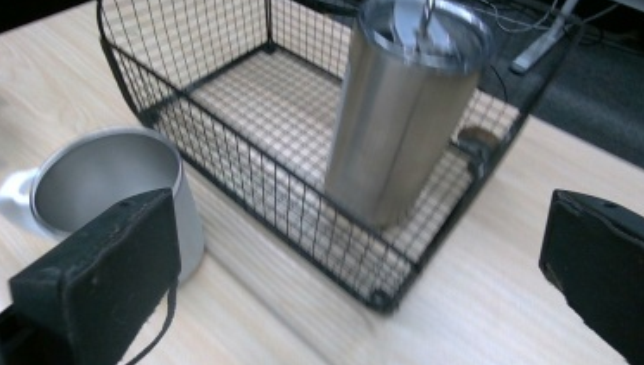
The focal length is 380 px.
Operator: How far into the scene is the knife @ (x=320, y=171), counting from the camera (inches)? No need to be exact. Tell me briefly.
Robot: I don't see the knife anywhere in the frame.
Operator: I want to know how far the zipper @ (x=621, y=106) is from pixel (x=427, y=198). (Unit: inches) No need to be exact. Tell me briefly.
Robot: No zipper in view, so I can't say.
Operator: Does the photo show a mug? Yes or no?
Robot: Yes
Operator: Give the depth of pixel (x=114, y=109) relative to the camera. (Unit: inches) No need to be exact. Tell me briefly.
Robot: Looking through the camera, pixel (x=114, y=109) is about 16 inches away.
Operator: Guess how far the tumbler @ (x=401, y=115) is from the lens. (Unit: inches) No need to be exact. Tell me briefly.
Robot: The tumbler @ (x=401, y=115) is at a depth of 9 inches.
